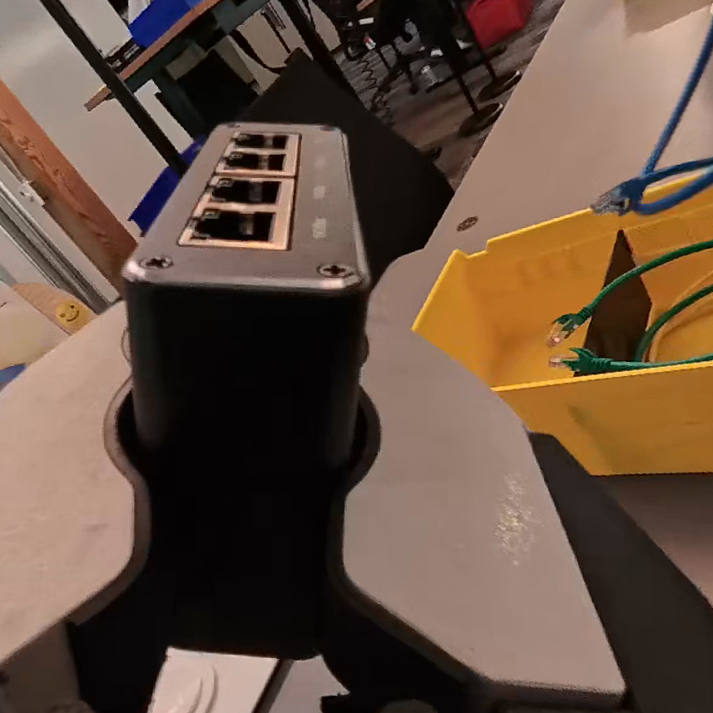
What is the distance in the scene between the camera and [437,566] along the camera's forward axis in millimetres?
76

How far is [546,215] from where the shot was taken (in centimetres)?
90.7

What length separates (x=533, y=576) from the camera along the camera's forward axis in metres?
0.077

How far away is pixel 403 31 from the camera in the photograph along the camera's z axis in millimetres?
4742

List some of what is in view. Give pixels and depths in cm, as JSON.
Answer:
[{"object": "black switch", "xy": [246, 291], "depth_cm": 7.4}]

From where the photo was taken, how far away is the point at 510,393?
466 mm
